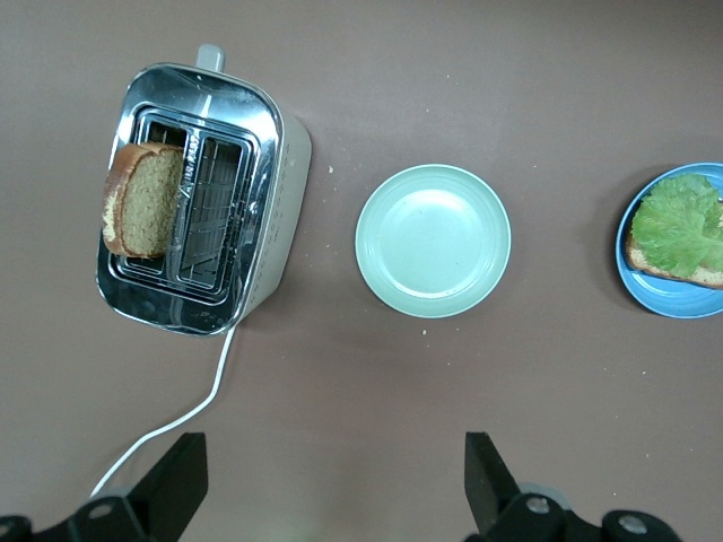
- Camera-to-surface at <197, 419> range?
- 64.7 cm.
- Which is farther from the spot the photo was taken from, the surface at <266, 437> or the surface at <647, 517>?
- The surface at <266, 437>.
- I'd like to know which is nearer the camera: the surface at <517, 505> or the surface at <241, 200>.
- The surface at <517, 505>.
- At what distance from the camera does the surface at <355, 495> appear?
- 66.0 cm.
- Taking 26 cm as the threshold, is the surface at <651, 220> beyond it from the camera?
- Yes.
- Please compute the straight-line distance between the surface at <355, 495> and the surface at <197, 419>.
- 26.3 cm.
